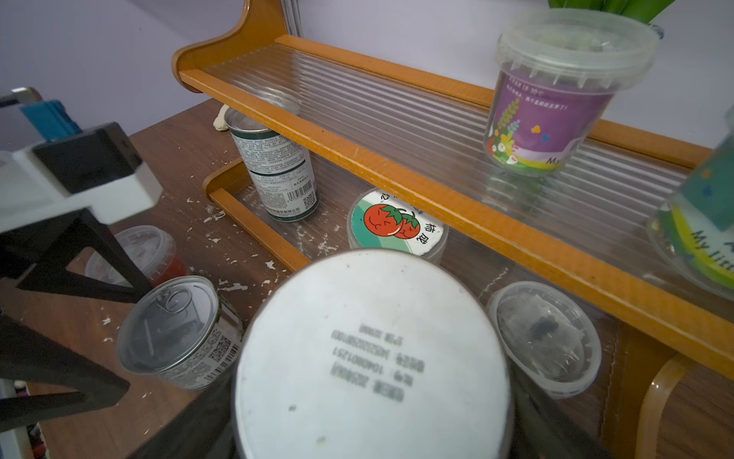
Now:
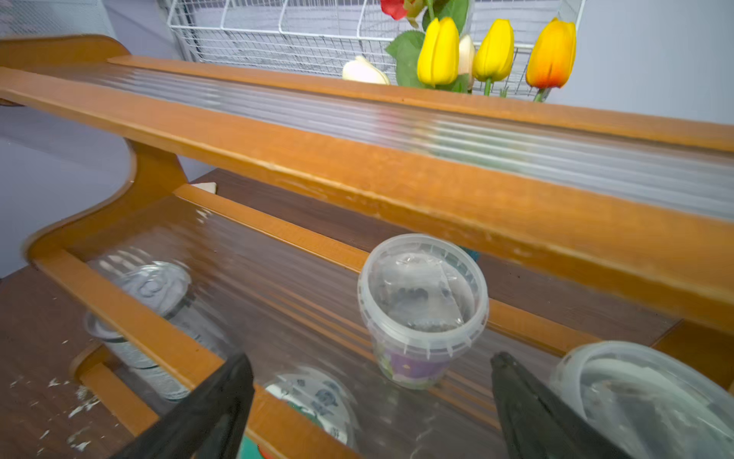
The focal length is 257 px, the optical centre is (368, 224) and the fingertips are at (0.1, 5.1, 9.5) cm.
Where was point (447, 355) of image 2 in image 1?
[601, 86]
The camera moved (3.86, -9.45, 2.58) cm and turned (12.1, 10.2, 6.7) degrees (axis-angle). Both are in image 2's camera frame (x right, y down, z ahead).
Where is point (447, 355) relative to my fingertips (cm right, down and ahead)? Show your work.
Match in image 1: (601, 86)
Lens distortion: small, but non-square pixels can throw off triangulation
Depth by eye ≈ 11.2 cm
Right of the camera ≈ 3.4 cm
Down from the camera ≈ 5.3 cm
Offset = (right, down, depth) − fingertips = (3.4, 5.3, 11.2) − (0.1, 5.1, 9.5) = (3.3, 0.2, 1.7) cm
Is that point where the fingertips would close? maybe
